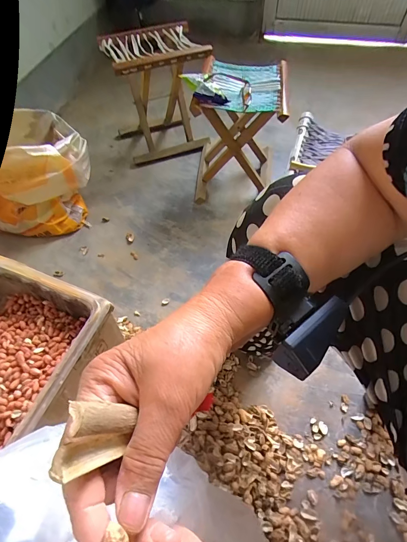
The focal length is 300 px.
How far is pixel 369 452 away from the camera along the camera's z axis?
0.620m

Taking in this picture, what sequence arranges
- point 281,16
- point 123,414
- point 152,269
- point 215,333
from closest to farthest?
point 123,414 < point 215,333 < point 152,269 < point 281,16

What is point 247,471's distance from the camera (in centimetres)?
56.7

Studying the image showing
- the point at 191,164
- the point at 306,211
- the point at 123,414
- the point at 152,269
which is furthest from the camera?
the point at 191,164

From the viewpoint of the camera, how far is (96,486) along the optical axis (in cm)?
14.5

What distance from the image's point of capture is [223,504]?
1.119ft

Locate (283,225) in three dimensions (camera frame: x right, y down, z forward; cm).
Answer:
(6.3, -3.6, 23.8)

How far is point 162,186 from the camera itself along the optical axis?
3.569ft

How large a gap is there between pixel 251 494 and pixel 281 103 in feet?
2.978

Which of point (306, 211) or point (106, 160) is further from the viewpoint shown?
point (106, 160)

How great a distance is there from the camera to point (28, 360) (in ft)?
1.535

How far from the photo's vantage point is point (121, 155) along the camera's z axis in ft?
3.944

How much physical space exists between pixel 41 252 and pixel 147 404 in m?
0.899

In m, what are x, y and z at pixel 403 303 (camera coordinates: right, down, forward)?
(0.205, 0.034, 0.309)

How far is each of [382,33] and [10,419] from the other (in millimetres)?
2624

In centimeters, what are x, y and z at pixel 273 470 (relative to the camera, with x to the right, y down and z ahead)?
(13.8, 39.0, 59.0)

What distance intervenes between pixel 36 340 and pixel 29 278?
104 mm

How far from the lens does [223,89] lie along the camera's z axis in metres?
0.843

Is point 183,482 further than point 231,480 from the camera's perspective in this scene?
No

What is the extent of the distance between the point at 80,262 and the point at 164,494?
0.738m

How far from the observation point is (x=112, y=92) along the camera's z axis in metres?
1.491

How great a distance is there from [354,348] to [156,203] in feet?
2.791

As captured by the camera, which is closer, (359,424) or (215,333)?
(215,333)
